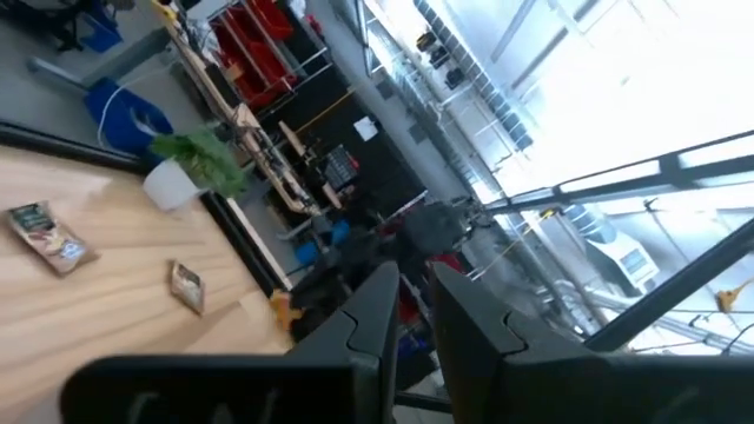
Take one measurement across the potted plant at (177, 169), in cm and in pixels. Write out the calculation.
Physical span ~ 12.8 cm
Edges: (146, 176), (232, 157)
Span in pixels = sqrt((232 - 146)**2 + (176 - 157)**2) = 88 px
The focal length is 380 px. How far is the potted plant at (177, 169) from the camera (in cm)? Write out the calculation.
Distance from the camera = focal length * physical span / span in pixels = 380 * 12.8 / 88 = 55.3 cm
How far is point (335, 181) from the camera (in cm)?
478.8
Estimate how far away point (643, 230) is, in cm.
332.7
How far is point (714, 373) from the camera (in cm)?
3.5
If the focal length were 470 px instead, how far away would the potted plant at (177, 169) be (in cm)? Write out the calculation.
Distance from the camera = focal length * physical span / span in pixels = 470 * 12.8 / 88 = 68.4 cm
